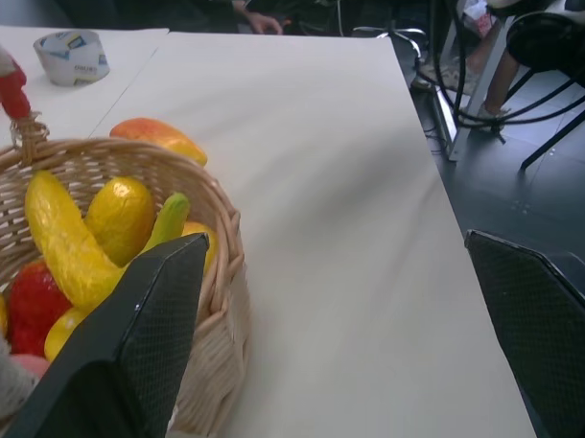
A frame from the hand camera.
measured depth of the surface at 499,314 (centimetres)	9
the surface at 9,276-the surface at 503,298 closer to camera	surface at 503,298
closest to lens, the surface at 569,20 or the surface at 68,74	surface at 569,20
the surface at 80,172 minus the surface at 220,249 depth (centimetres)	10
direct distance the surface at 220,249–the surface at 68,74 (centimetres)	50
